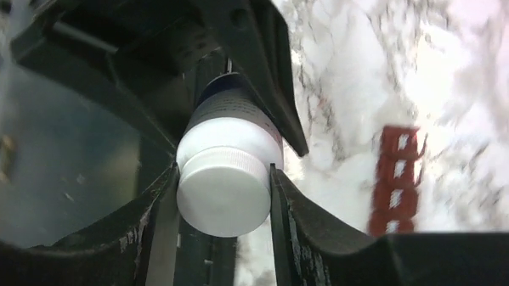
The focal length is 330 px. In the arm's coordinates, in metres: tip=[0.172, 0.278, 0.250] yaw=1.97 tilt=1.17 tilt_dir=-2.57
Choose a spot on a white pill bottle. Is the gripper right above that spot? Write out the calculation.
White pill bottle: pixel (230, 145)
Where the gripper would land: (225, 178)
Gap right in the image ≈ 0.007 m
Gap up in the image ≈ 0.012 m
Image right, in the arm's axes = (cos(yaw), sin(yaw)) = (cos(1.97), sin(1.97)) = (-0.389, 0.921)
Image up, in the arm's axes = (-sin(yaw), cos(yaw)) = (-0.921, -0.389)
Move = gap right · image right + gap up · image up = 0.007 · (-0.389, 0.921) + 0.012 · (-0.921, -0.389) = (-0.014, 0.002) m
Target = tip + move = (0.172, 0.278) + (-0.014, 0.002) = (0.158, 0.280) m
Length of the move = √((-0.014)² + 0.002²) = 0.014 m
Lined up (within 0.02 m)? 0.014 < 0.02, so yes
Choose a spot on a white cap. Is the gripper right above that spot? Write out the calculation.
White cap: pixel (223, 192)
Where the gripper would land: (225, 178)
Gap right in the image ≈ 0.005 m
Gap up in the image ≈ -0.008 m
Image right, in the arm's axes = (cos(yaw), sin(yaw)) = (cos(1.97), sin(1.97)) = (-0.389, 0.921)
Image up, in the arm's axes = (-sin(yaw), cos(yaw)) = (-0.921, -0.389)
Move = gap right · image right + gap up · image up = 0.005 · (-0.389, 0.921) + (-0.008) · (-0.921, -0.389) = (0.005, 0.008) m
Target = tip + move = (0.172, 0.278) + (0.005, 0.008) = (0.177, 0.286) m
Length of the move = √(0.005² + 0.008²) = 0.009 m
Lined up (within 0.02 m)? 0.009 < 0.02, so yes
